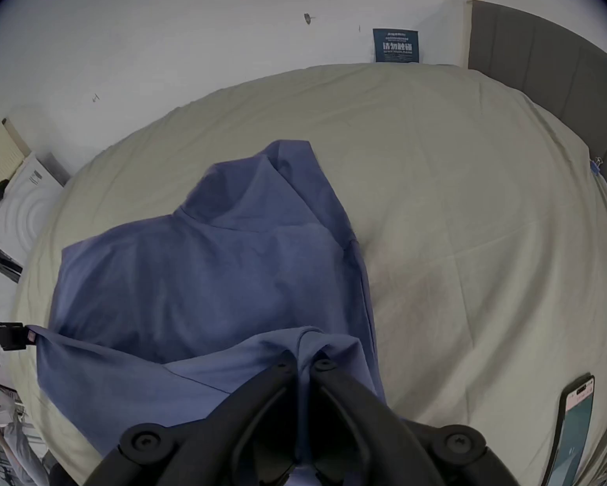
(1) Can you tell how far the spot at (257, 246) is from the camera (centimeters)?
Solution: 19.5 cm or so.
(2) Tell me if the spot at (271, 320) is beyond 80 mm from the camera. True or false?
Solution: True
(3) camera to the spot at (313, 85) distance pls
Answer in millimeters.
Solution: It's roughly 459 mm from the lens.
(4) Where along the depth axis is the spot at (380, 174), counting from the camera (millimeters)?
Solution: That's 245 mm.
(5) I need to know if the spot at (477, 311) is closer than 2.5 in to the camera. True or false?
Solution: False
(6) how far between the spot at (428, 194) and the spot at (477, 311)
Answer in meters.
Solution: The distance is about 0.133 m.
